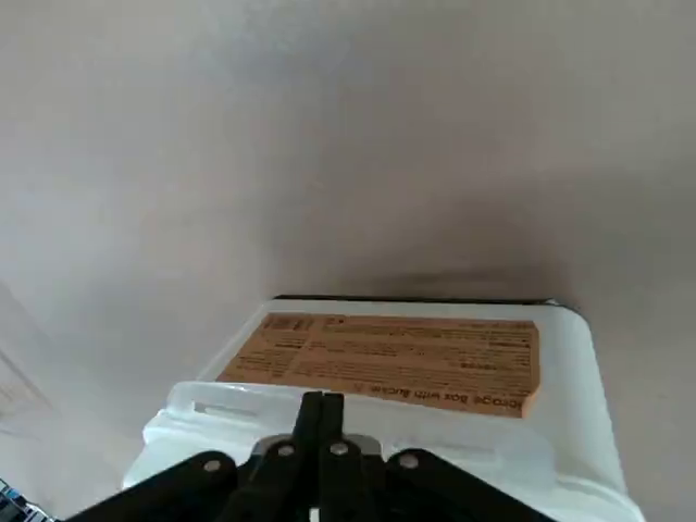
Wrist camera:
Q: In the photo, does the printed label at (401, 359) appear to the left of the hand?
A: no
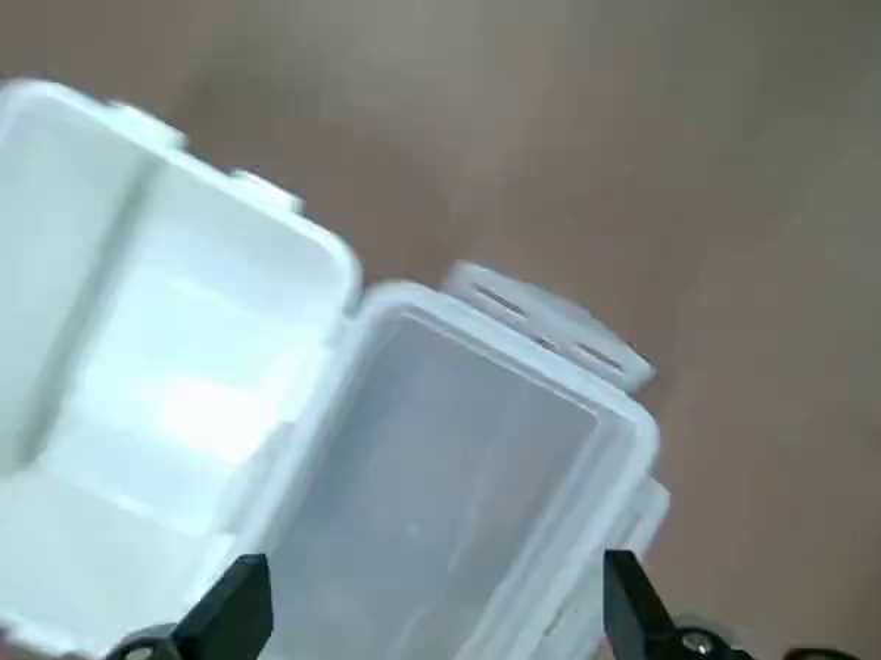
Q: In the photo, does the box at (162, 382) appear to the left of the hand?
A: yes
